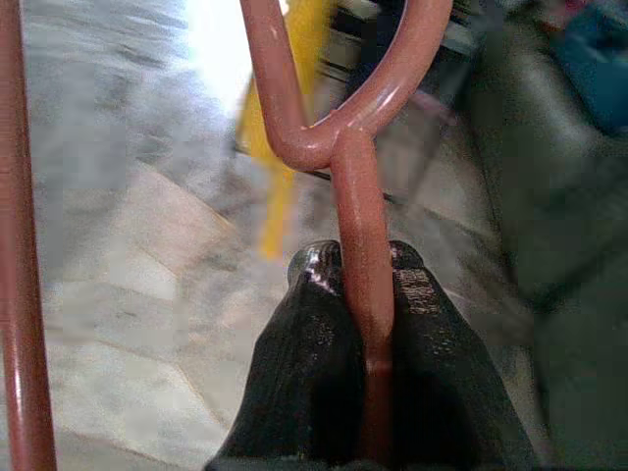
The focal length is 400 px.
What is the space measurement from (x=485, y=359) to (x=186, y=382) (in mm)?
803

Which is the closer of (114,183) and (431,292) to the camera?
(431,292)

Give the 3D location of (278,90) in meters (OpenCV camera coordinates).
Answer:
(-0.007, -0.028, 0.078)

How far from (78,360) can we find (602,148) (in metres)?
1.193

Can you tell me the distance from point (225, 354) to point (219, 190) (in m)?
0.467

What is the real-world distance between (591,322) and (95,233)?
3.640ft

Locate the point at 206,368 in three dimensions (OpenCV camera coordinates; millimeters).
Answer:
(-213, 272, 796)

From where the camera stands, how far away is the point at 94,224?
3.016 feet

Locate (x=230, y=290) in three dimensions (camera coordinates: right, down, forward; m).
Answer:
(-0.191, 0.135, 0.913)

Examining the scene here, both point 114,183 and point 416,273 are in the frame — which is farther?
point 114,183

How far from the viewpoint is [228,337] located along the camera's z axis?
33.30 inches

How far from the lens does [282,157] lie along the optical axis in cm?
7.9

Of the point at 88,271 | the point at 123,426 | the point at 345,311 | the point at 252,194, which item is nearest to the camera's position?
the point at 345,311

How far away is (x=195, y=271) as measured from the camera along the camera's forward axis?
920 mm

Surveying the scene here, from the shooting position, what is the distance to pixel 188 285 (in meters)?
0.895

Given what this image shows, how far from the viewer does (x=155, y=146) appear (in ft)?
3.748

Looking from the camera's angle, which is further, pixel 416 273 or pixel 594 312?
pixel 594 312

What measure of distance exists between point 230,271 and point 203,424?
338 mm

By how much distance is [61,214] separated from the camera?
0.910 meters

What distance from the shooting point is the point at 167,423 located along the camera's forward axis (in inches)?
28.13

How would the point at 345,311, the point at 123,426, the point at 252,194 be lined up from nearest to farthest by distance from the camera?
the point at 345,311
the point at 123,426
the point at 252,194

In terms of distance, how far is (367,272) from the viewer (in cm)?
6.8

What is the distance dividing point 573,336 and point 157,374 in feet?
2.915
